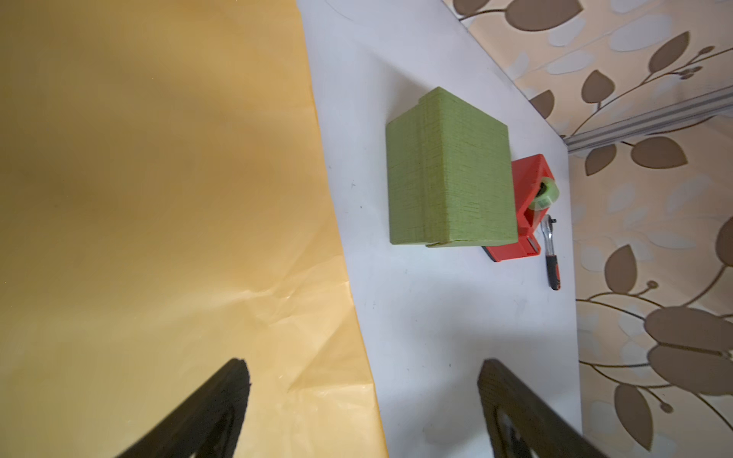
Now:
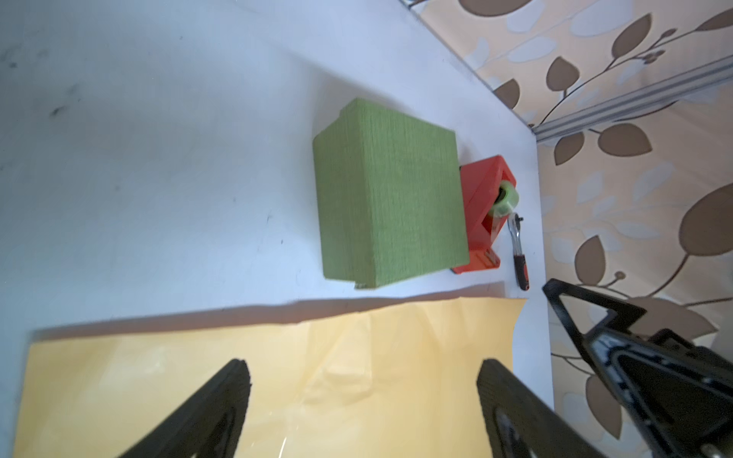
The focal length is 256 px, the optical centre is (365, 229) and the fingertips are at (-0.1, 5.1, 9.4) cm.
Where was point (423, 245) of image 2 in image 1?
[483, 217]
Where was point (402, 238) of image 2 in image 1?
[468, 207]
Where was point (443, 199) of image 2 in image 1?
[499, 182]
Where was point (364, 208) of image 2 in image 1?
[440, 177]
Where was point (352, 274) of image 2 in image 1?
[423, 236]
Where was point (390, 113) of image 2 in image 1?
[461, 102]
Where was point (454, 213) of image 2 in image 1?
[506, 195]
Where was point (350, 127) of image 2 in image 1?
[429, 111]
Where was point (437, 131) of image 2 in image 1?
[495, 123]
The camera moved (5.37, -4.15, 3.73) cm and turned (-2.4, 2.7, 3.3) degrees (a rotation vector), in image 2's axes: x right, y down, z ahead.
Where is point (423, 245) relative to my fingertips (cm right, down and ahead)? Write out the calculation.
Match in image 1: (483, 217)
Lens distortion: small
With the camera's turn undone = (483, 217) rotated by (2.4, -2.7, -3.3) degrees = (468, 200)
Shift in x = 468 - 423 = 45 px
Pixels from centre = 468 - 365 = 103 px
Depth = (focal length · move right - pixels from centre · move ahead) / shift = (256 · 5.37 - 103 · 3.73) / 45 = (1374.72 - 384.19) / 45 = 990.53 / 45 = 22.0 cm
Right of the camera = (x - centre x) · depth / focal length = (423 - 365) · 22.0 / 256 = 5.0 cm
Down from the camera = (y - centre y) · depth / focal length = (245 - 229) · 22.0 / 256 = 1.4 cm
Offset = (right, down, depth) - fingertips = (5.0, 1.4, 22.0) - (-0.1, 5.1, 9.4) = (5.1, -3.7, 12.6) cm
Would closing now pinch that exact spot? no
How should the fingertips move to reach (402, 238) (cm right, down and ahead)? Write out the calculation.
Match in image 1: (468, 207)
Lens distortion: small
With the camera's turn undone = (468, 207) rotated by (2.4, -2.7, -3.3) degrees = (453, 191)
Shift in x = 453 - 402 = 51 px
Pixels from centre = 453 - 365 = 88 px
Depth = (focal length · move right - pixels from centre · move ahead) / shift = (256 · 5.37 - 88 · 3.73) / 51 = (1374.72 - 328.24) / 51 = 1046.48 / 51 = 20.5 cm
Right of the camera = (x - centre x) · depth / focal length = (402 - 365) · 20.5 / 256 = 3.0 cm
Down from the camera = (y - centre y) · depth / focal length = (238 - 229) · 20.5 / 256 = 0.7 cm
Offset = (right, down, depth) - fingertips = (3.0, 0.7, 20.5) - (-0.1, 5.1, 9.4) = (3.1, -4.4, 11.1) cm
Would closing now pinch that exact spot? no
